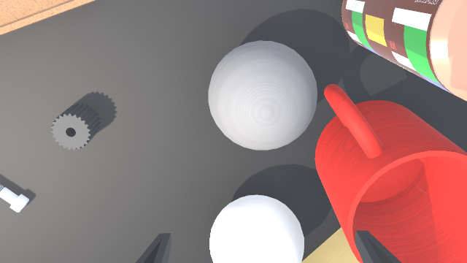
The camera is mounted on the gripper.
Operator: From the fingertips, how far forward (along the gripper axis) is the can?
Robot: 4.9 cm.
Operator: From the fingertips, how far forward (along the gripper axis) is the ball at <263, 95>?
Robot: 10.0 cm.
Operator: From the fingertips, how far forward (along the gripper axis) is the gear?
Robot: 14.0 cm.
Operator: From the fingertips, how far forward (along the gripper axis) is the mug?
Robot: 15.8 cm.
